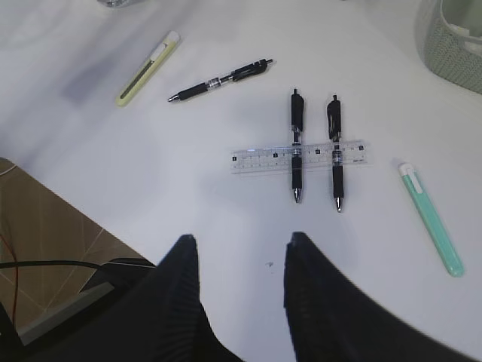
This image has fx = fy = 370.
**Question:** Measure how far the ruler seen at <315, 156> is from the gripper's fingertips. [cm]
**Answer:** 33.4 centimetres

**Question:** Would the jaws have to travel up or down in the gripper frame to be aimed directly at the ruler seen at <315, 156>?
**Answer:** down

